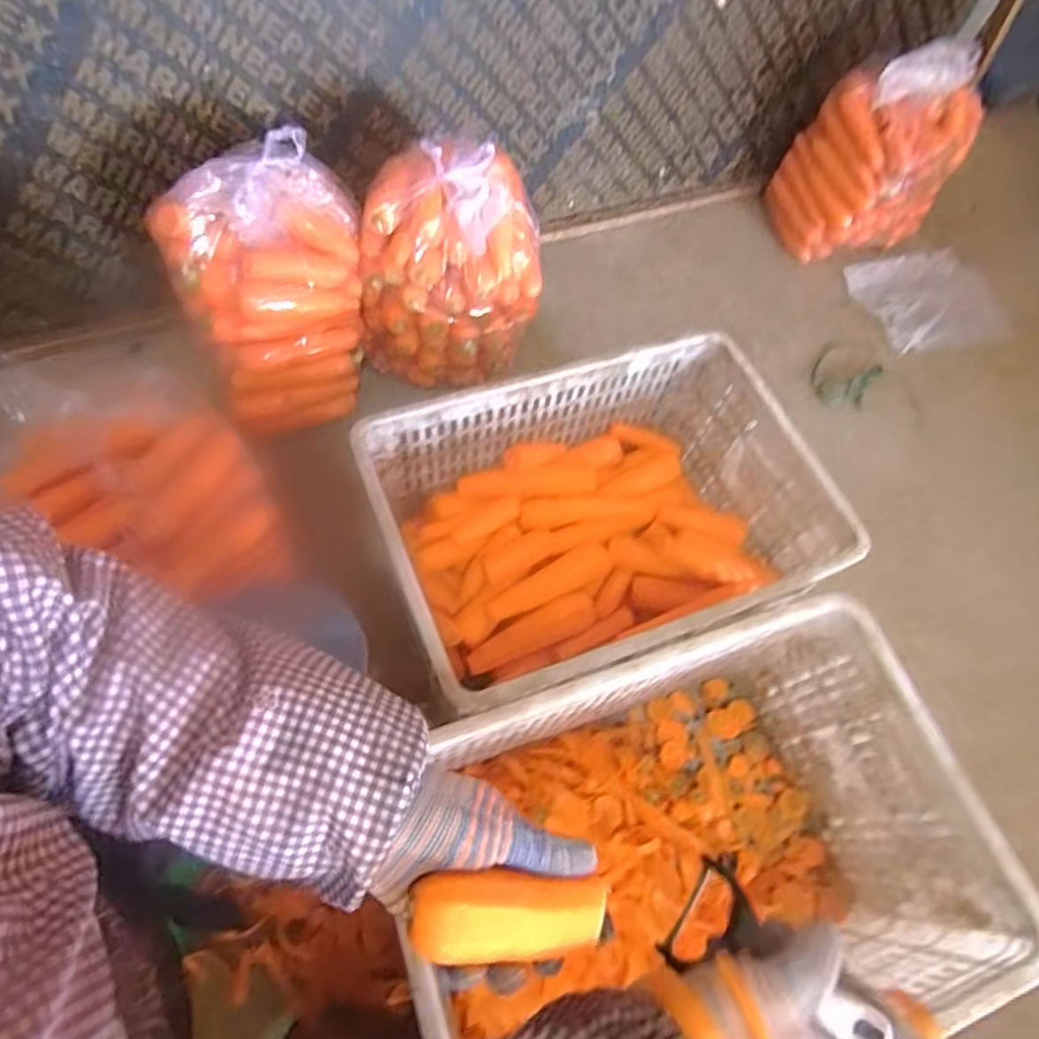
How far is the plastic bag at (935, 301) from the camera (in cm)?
120.7
